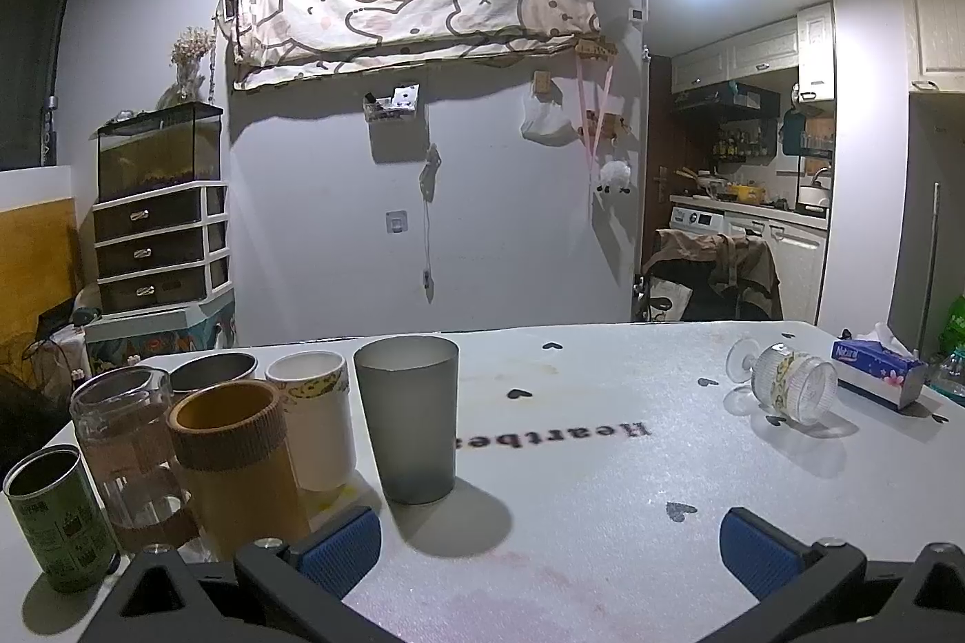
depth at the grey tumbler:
33 centimeters
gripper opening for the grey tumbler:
6 centimeters
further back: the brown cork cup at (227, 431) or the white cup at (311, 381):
the white cup
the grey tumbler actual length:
13 centimeters
